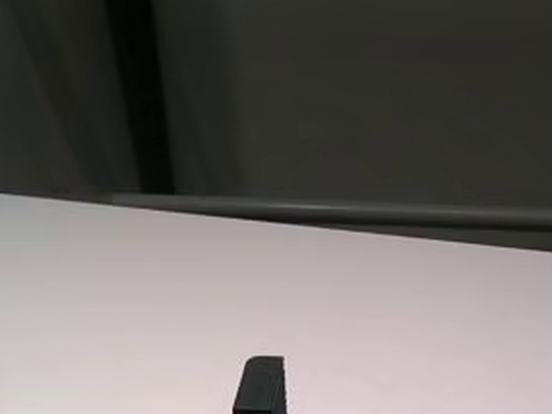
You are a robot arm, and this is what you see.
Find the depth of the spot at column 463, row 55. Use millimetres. 872
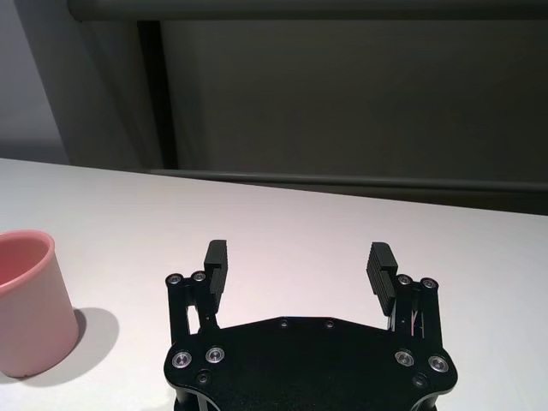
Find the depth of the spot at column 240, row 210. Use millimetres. 425
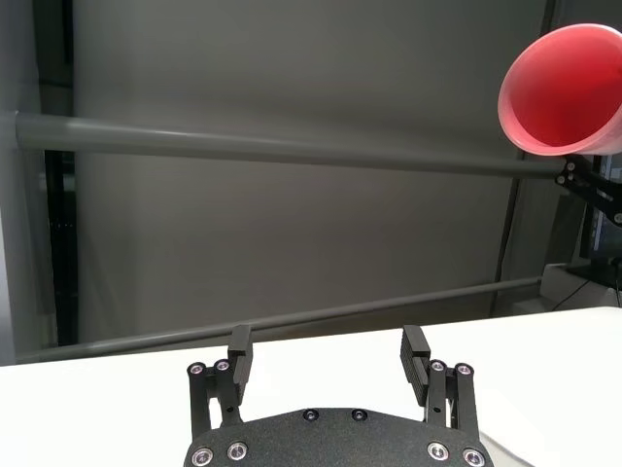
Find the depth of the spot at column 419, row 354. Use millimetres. 151
